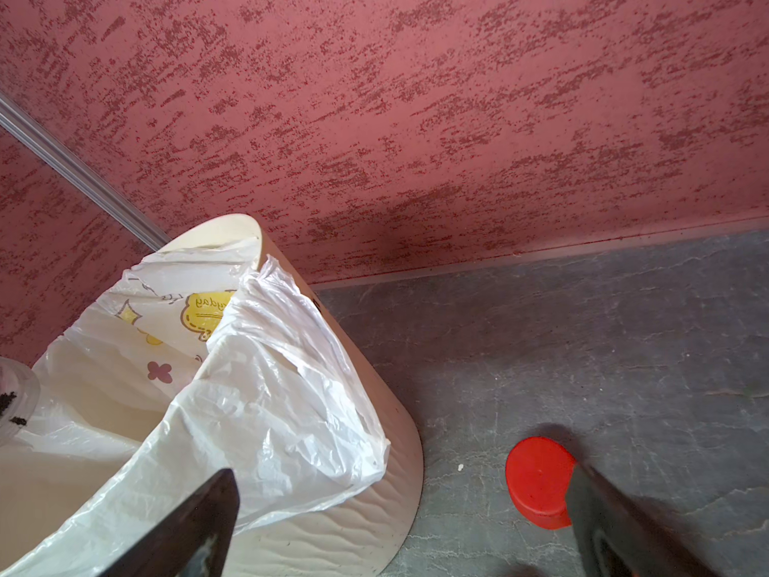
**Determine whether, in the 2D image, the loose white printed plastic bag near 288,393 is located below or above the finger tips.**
above

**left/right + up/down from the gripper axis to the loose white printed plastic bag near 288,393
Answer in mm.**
left: 62 millimetres; down: 39 millimetres

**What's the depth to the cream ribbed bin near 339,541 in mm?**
278 millimetres

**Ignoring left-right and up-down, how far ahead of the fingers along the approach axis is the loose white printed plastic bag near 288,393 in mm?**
82 millimetres

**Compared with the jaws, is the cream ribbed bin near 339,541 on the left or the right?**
left

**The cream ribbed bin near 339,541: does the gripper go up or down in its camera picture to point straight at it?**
down

